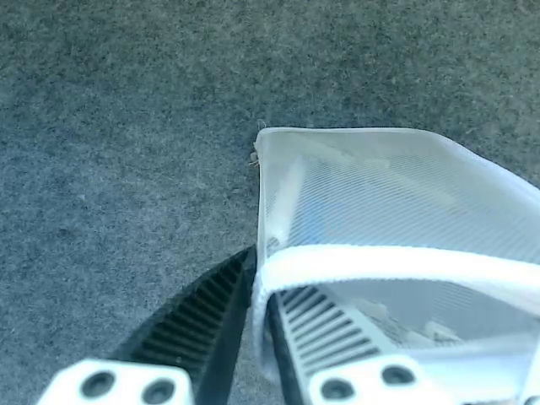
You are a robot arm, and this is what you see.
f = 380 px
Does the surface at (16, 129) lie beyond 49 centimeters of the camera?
No.
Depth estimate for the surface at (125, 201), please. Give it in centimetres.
27.1 centimeters.
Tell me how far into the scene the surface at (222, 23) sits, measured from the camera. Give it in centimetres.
28.3 centimeters.
